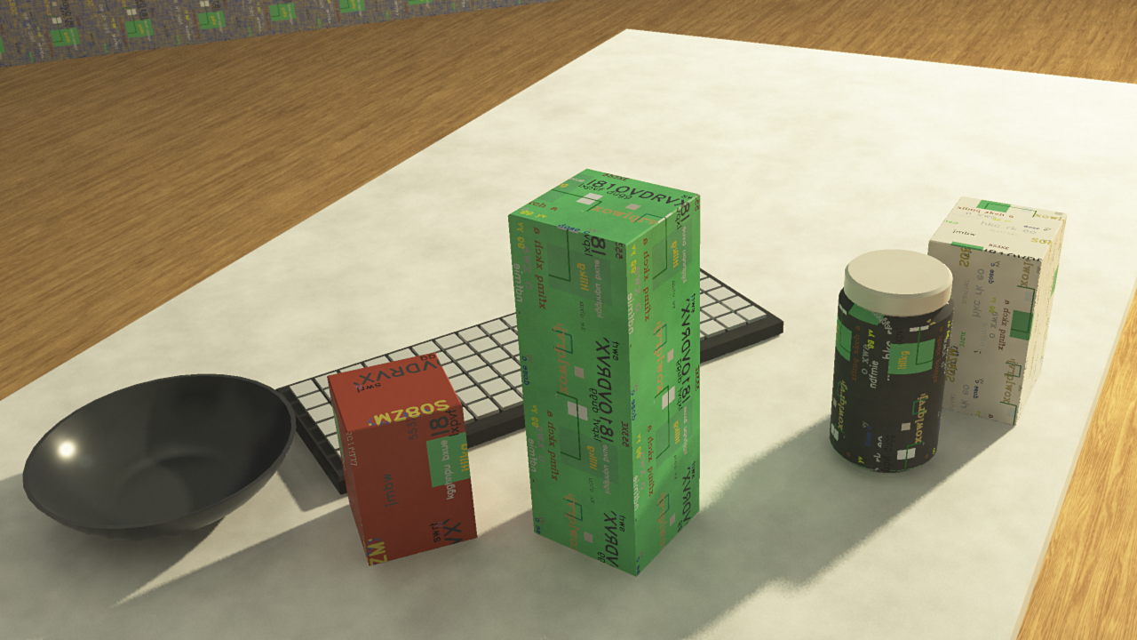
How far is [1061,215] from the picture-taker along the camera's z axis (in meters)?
0.80

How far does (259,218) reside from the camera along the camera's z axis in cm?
271.3

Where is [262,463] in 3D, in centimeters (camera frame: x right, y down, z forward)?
(-20.0, 9.4, 79.6)

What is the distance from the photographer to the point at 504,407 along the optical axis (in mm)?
831

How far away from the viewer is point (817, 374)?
34.54 inches

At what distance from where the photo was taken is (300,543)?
0.74 metres

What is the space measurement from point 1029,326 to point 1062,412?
8.6 cm

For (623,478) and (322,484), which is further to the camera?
(322,484)

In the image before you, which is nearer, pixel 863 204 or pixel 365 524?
pixel 365 524

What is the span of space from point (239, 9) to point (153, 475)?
3407 mm

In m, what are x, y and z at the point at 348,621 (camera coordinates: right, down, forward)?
(-0.123, 0.168, 0.680)

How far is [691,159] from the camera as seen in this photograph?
1.24 metres

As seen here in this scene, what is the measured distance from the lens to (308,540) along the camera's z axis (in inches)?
29.31

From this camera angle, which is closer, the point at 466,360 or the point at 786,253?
the point at 466,360

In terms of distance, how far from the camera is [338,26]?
4035 millimetres

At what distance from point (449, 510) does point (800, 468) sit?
0.748ft

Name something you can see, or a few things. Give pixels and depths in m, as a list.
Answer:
- bowl [160, 456]: 0.823 m

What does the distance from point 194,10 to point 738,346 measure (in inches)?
134.66
